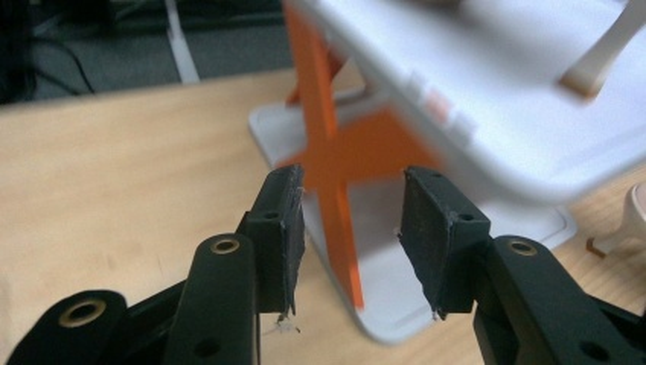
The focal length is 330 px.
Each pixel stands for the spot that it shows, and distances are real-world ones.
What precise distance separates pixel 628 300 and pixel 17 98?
1720mm

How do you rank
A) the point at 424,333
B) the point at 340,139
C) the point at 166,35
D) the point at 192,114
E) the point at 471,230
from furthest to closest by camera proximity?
the point at 166,35 → the point at 192,114 → the point at 424,333 → the point at 340,139 → the point at 471,230

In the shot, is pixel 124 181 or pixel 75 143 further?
pixel 75 143

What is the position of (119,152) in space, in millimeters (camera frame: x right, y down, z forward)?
(-189, -28, 305)

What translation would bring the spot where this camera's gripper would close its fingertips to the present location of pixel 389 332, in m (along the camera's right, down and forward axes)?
(0.035, 0.093, 0.108)

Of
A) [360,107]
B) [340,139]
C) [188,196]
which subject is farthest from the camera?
[360,107]

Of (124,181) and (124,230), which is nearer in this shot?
(124,230)

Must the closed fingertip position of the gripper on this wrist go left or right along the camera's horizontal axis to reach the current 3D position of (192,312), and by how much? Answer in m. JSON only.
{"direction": "left", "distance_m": 0.030}

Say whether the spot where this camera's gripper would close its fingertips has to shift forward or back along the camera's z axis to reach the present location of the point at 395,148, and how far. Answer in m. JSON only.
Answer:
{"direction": "forward", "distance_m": 0.047}

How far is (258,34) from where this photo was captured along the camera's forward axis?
1726mm

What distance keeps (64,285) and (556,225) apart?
1.332 feet

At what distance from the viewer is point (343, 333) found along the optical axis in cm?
22.8

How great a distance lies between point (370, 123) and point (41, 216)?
26.2cm

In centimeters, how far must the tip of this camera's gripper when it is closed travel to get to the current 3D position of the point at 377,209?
18.4

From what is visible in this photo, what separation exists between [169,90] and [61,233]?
0.633ft

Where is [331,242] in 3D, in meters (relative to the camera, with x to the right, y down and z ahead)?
(0.006, 0.041, 0.230)

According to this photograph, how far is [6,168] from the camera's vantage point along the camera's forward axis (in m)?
0.278

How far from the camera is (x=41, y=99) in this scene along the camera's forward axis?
4.016 ft

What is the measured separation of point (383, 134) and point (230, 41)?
1.701 meters

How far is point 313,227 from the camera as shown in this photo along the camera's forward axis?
0.875 feet

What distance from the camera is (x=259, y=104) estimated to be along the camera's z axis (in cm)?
37.8

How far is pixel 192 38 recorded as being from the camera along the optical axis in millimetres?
1617

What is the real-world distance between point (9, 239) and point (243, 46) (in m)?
1.575

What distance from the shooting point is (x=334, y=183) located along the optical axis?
20.2 cm

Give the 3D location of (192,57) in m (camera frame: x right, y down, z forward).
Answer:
(-0.598, -0.578, 1.510)

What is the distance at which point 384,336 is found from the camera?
21.9cm

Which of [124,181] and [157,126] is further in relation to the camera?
[157,126]
